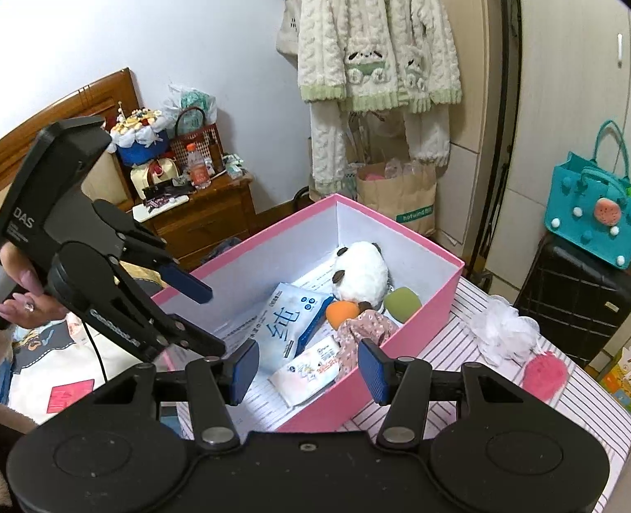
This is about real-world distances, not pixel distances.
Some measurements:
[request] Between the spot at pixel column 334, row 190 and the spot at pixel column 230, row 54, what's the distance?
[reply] About 80.4 cm.
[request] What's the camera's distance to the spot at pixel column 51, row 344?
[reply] 66.8 cm from the camera.
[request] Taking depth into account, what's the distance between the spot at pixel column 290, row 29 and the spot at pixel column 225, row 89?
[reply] Around 40.0 cm.
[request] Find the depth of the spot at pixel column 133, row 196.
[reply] I'd say 107.9 cm.
